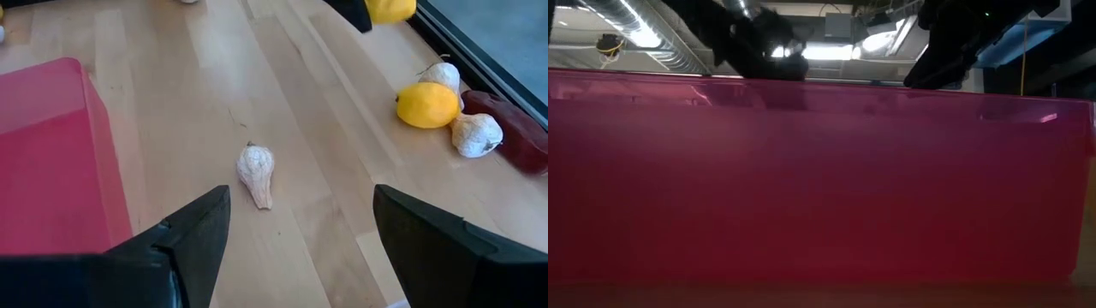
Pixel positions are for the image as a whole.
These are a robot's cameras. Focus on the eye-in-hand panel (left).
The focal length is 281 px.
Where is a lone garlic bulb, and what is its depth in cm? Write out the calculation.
Pixel: (258, 174)
Opposite edges: (253, 199), (256, 144)
Size in pixels = √((256 - 253)² + (199 - 144)²) = 55 px
Physical size ≈ 5.6 cm
Depth = focal length × physical size / size in pixels = 281 × 5.6 / 55 = 28.6 cm
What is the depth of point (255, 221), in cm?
28.3
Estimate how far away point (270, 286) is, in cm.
25.3
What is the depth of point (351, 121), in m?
0.345
